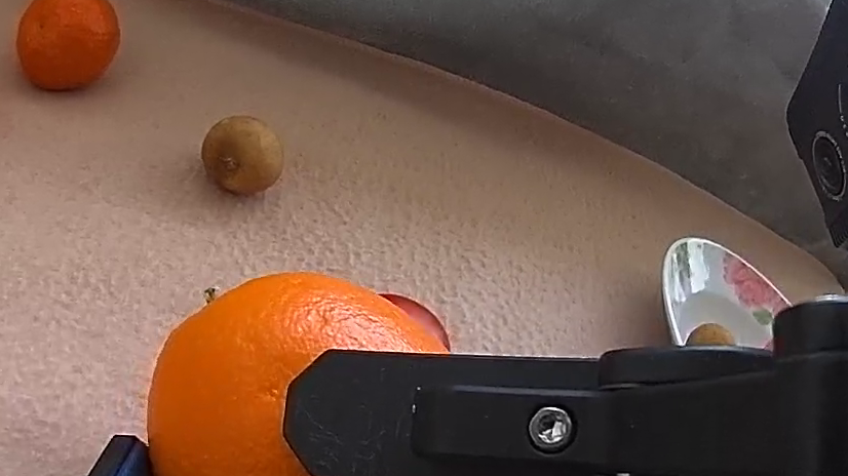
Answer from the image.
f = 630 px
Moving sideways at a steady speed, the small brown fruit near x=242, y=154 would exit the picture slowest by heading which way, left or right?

right

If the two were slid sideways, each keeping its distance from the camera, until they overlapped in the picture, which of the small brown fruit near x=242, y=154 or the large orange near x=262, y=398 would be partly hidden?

the small brown fruit

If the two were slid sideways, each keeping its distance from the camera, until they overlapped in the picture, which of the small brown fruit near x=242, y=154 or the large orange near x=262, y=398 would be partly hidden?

the small brown fruit

